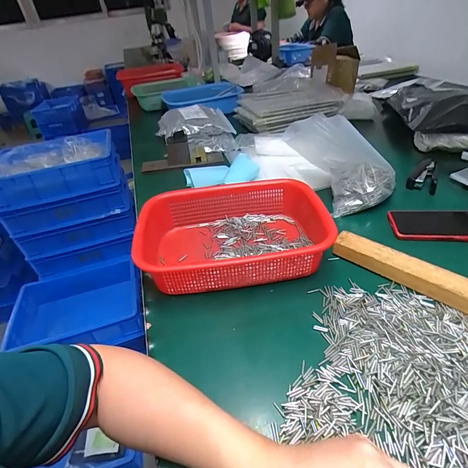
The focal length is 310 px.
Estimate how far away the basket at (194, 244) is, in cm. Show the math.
Opposite edges: (130, 251), (336, 225)
Actual size ≈ 33.4 cm
Size in the image = √((336 - 130)² + (251 - 225)²) = 208 px
Depth = focal length · actual size / size in the image = 310 · 33.4 / 208 = 49.8 cm
